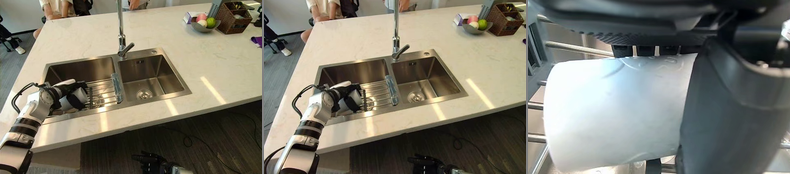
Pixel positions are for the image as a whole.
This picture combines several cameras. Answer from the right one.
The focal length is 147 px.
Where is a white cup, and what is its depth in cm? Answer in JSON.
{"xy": [612, 114], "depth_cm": 7.4}
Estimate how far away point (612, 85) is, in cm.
7.8
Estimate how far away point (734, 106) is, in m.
0.044
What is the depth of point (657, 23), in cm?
5.1
